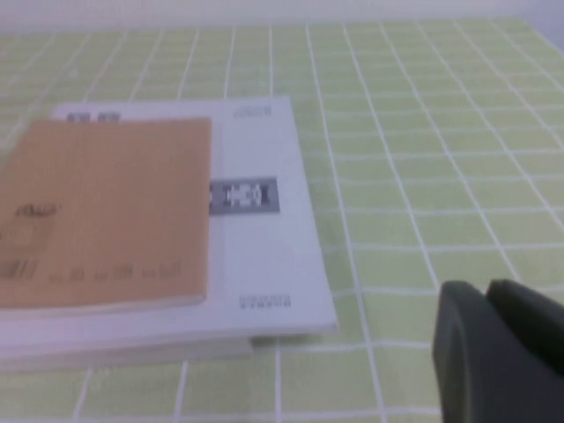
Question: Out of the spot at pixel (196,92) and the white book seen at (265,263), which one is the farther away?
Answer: spot at pixel (196,92)

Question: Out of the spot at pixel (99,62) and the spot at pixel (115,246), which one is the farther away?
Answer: spot at pixel (99,62)

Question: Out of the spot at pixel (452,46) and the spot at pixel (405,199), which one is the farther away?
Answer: spot at pixel (452,46)

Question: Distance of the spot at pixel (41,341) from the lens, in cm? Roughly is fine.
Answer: 26

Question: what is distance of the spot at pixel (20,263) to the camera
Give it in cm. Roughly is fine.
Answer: 30

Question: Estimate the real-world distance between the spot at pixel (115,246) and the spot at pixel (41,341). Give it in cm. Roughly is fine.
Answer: 7

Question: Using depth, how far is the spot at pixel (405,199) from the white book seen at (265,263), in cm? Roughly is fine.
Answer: 13

